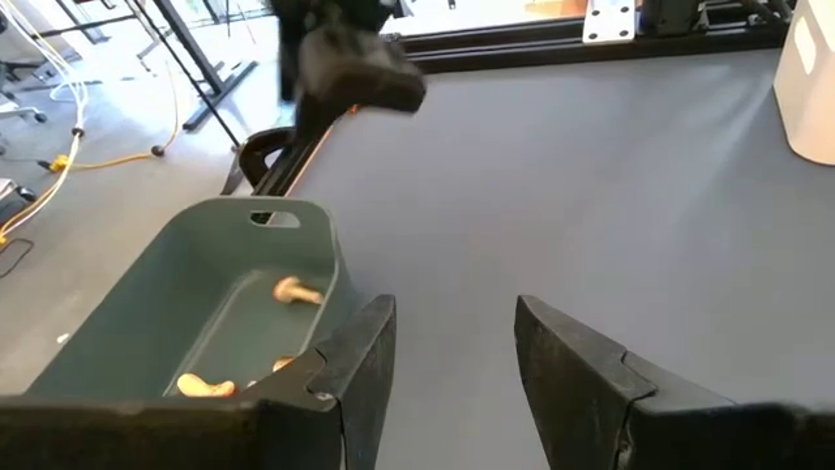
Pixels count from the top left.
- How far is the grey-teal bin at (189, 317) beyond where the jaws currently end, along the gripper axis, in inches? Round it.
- The grey-teal bin at (189, 317): 7 in.
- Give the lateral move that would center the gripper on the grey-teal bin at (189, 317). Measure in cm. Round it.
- It's 19 cm to the left.
